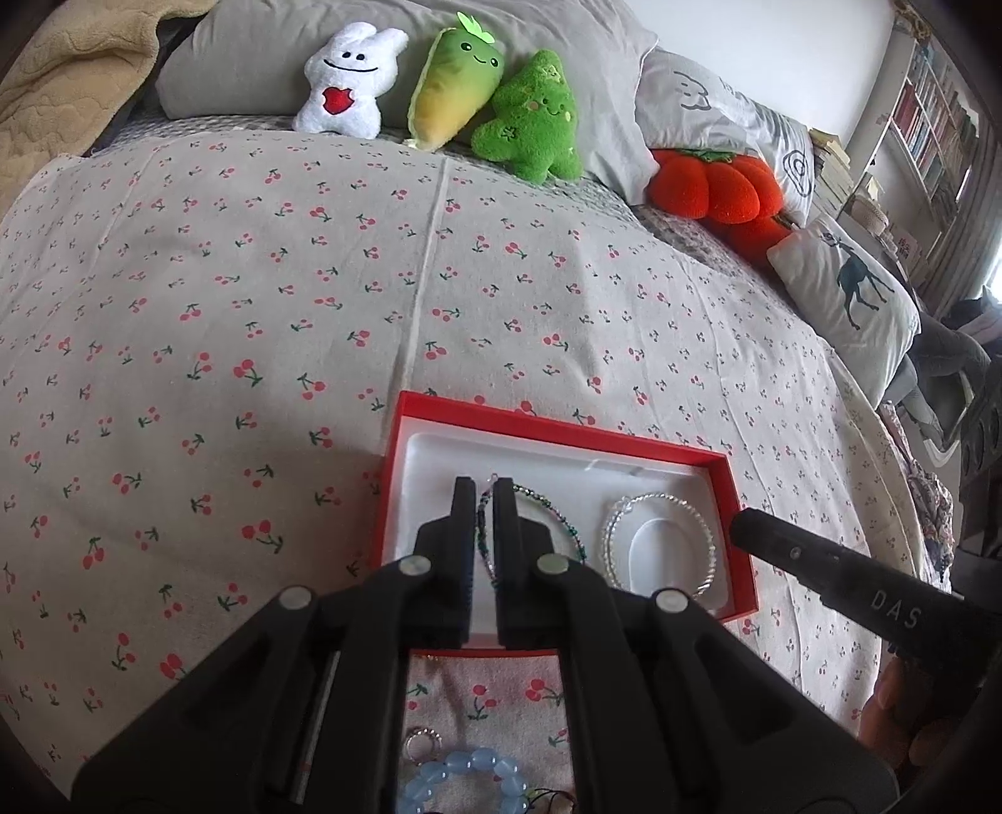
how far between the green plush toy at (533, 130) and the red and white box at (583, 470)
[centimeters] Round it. 44cm
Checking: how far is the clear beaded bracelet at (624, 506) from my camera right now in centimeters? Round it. 17cm
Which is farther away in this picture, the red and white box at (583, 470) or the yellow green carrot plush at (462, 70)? the yellow green carrot plush
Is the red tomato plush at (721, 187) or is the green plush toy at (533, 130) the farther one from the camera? the red tomato plush
